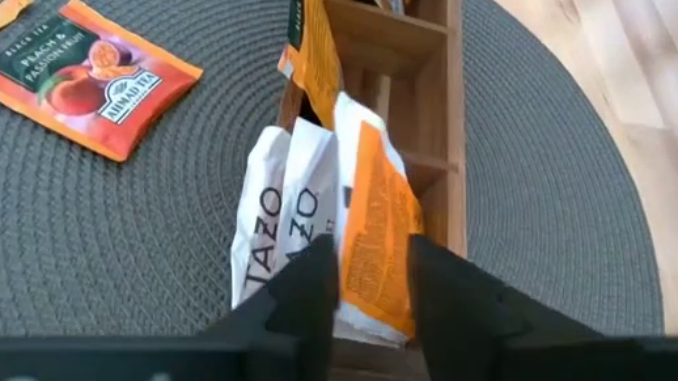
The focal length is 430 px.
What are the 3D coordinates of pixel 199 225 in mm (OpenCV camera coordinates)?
(-60, 15, 183)

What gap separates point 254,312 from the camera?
0.219 feet

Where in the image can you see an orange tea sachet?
(377,223)

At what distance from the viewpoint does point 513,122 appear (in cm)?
26.0

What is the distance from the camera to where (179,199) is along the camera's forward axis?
0.610 feet

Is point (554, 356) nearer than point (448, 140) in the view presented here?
Yes

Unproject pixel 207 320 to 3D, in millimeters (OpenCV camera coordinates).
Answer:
(-53, 52, 169)

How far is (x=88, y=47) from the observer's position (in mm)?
200

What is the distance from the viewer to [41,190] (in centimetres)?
17.2

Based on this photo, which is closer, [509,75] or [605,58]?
[509,75]

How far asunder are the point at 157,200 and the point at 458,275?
0.145 meters

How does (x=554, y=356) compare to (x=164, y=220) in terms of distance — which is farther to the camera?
(x=164, y=220)

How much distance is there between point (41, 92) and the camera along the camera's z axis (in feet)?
0.608

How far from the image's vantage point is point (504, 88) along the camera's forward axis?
0.887 ft

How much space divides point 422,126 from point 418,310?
0.437 ft

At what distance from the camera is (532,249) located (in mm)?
225

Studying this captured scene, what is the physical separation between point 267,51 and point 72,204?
0.124 meters

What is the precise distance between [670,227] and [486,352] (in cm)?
26.9
